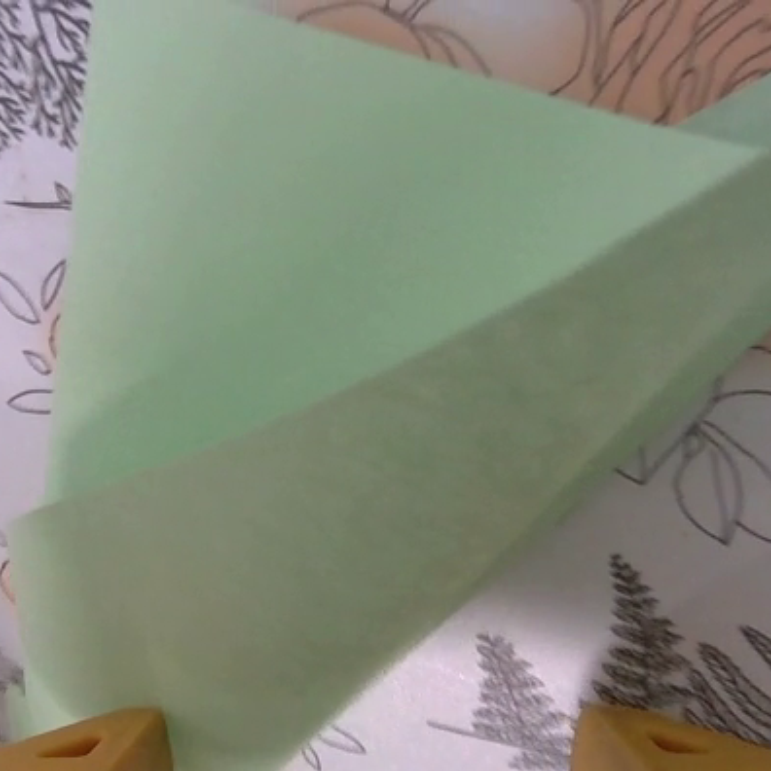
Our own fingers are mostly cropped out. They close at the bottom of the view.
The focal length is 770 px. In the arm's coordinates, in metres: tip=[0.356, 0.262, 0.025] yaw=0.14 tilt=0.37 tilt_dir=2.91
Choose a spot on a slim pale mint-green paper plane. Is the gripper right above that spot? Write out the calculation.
Slim pale mint-green paper plane: pixel (388, 296)
Going straight down, the gripper lands at: (400, 697)
Error right in the image ≈ 0.000 m
Error up in the image ≈ 0.053 m
Image right, in the arm's axes = (cos(yaw), sin(yaw)) = (cos(0.14), sin(0.14)) = (0.990, 0.140)
Image up, in the arm's axes = (-sin(yaw), cos(yaw)) = (-0.140, 0.990)
Move = error right · image right + error up · image up = 0.000 · (0.990, 0.140) + 0.053 · (-0.140, 0.990) = (-0.007, 0.052) m
Goal = tip + move = (0.356, 0.262) + (-0.007, 0.052) = (0.349, 0.314) m
Length of the move = √((-0.007)² + 0.052²) = 0.052 m
Lined up (within 0.02 m)? 0.052 ≥ 0.02, so no
